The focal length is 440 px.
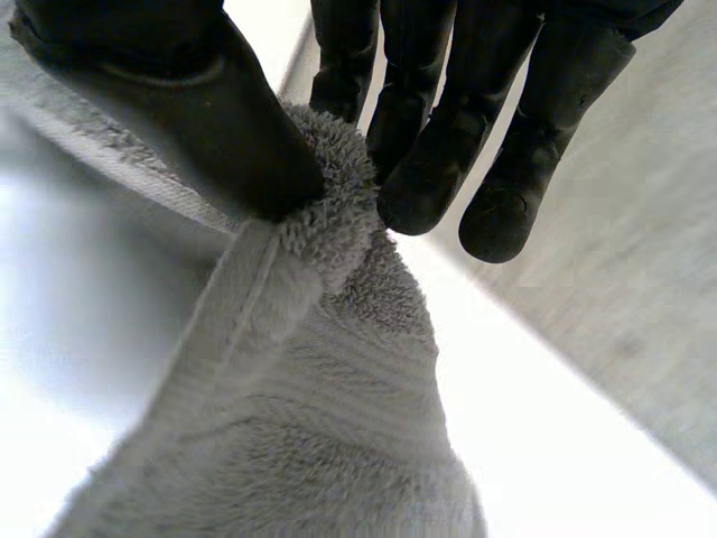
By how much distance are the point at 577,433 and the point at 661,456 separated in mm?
132

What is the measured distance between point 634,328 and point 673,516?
0.676 ft

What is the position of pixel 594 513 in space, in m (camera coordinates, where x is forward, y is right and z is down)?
(0.405, 0.222, 0.231)

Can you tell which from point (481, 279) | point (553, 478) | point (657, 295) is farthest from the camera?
point (481, 279)

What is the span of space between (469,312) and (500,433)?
19.0 cm

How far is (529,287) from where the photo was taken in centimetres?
63.2

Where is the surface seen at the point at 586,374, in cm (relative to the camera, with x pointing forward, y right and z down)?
(59.1, 31.2, 14.8)

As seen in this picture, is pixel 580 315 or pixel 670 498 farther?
pixel 580 315

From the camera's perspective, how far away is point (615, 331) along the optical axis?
565mm

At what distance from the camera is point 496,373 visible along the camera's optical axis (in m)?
0.50

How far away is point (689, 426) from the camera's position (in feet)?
1.71

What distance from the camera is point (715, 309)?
1.634ft

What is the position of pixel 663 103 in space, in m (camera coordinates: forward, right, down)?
(0.513, 0.363, -0.190)

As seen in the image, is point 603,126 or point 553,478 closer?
point 553,478

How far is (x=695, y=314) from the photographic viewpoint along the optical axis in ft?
1.68

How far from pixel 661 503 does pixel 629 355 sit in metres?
0.17

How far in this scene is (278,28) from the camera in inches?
32.16

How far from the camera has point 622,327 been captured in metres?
0.56

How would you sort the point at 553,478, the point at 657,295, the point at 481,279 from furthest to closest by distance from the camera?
the point at 481,279
the point at 657,295
the point at 553,478

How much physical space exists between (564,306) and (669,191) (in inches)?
7.42

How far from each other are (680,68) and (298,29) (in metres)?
0.63

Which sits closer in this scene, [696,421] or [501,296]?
[696,421]

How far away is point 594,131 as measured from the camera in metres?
0.56
